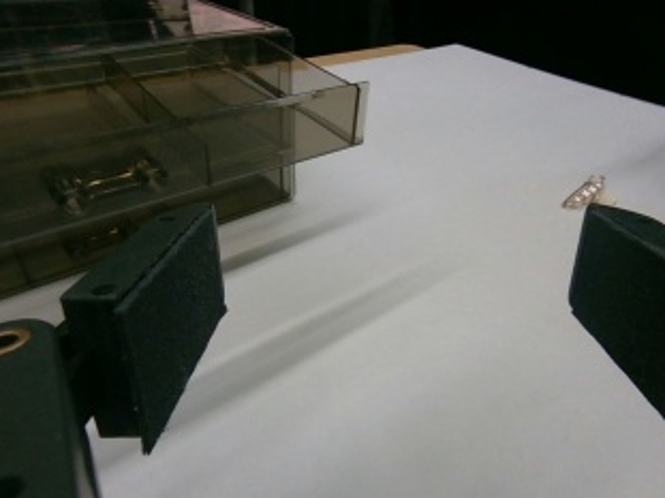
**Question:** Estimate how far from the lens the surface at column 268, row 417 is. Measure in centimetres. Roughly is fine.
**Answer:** 18 cm

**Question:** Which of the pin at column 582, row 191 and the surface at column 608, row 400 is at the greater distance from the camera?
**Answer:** the pin at column 582, row 191

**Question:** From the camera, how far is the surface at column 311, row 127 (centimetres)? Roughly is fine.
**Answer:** 20 cm

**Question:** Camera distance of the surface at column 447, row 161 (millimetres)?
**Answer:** 373 mm

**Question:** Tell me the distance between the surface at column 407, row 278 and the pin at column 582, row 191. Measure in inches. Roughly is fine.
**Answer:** 7 in

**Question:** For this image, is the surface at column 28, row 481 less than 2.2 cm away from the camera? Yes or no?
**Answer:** no

